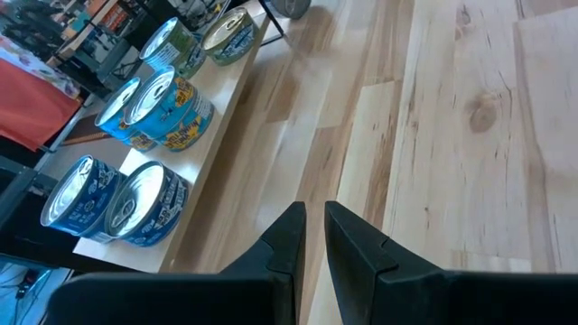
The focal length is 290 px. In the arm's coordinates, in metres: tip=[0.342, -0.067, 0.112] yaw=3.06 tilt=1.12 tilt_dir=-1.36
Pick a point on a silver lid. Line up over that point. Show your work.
Silver lid: at (157, 85)
Spot straight below the gripper: (404, 296)
Gap right in the image ≈ -0.201 m
Gap up in the image ≈ 0.237 m
Image right, in the arm's axes = (cos(yaw), sin(yaw)) = (cos(3.06), sin(3.06)) = (-0.997, 0.082)
Image up, in the arm's axes = (-sin(yaw), cos(yaw)) = (-0.082, -0.997)
Move = gap right × image right + gap up × image up = -0.201 × (-0.997, 0.082) + 0.237 × (-0.082, -0.997) = (0.181, -0.253) m
New position = tip + move = (0.342, -0.067) + (0.181, -0.253) = (0.523, -0.320) m
Distance to move = √(0.181² + (-0.253)²) = 0.311 m
Lined up before the move (within 0.02 m)? 0.311 ≥ 0.02, so no
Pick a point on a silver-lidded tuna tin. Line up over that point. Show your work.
Silver-lidded tuna tin: at (143, 213)
Spot straight below the gripper: (404, 296)
Gap right in the image ≈ -0.197 m
Gap up in the image ≈ 0.081 m
Image right, in the arm's axes = (cos(yaw), sin(yaw)) = (cos(3.06), sin(3.06)) = (-0.997, 0.082)
Image up, in the arm's axes = (-sin(yaw), cos(yaw)) = (-0.082, -0.997)
Move = gap right × image right + gap up × image up = -0.197 × (-0.997, 0.082) + 0.081 × (-0.082, -0.997) = (0.190, -0.097) m
New position = tip + move = (0.342, -0.067) + (0.190, -0.097) = (0.532, -0.164) m
Distance to move = √(0.190² + (-0.097)²) = 0.213 m
Lined up before the move (within 0.02 m)? 0.213 ≥ 0.02, so no
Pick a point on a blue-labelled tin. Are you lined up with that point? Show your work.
Blue-labelled tin: at (83, 193)
Spot straight below the gripper: (404, 296)
Gap right in the image ≈ -0.276 m
Gap up in the image ≈ 0.116 m
Image right, in the arm's axes = (cos(yaw), sin(yaw)) = (cos(3.06), sin(3.06)) = (-0.997, 0.082)
Image up, in the arm's axes = (-sin(yaw), cos(yaw)) = (-0.082, -0.997)
Move = gap right × image right + gap up × image up = -0.276 × (-0.997, 0.082) + 0.116 × (-0.082, -0.997) = (0.266, -0.138) m
New position = tip + move = (0.342, -0.067) + (0.266, -0.138) = (0.608, -0.205) m
Distance to move = √(0.266² + (-0.138)²) = 0.300 m
Lined up (within 0.02 m)? 0.300 ≥ 0.02, so no
